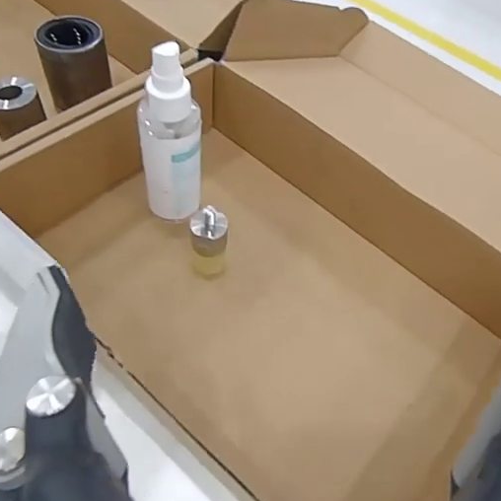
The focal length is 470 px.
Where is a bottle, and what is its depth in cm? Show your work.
Location: (171, 145)
Edges: (139, 134), (200, 129)
Span in the image = sqrt((200 - 139)**2 + (134 - 129)**2) = 61 px
Physical span ~ 3.9 cm
Depth = focal length * physical span / span in the image = 470 * 3.9 / 61 = 30.0 cm
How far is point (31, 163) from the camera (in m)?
0.306
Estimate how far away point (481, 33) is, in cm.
207.8
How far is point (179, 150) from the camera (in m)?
0.311
